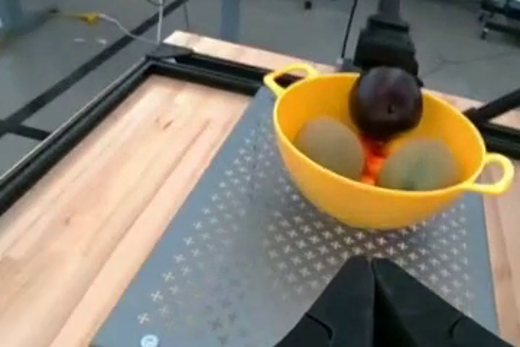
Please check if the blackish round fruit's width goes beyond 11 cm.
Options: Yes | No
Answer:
No
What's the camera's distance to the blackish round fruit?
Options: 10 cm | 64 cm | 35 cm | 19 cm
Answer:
35 cm
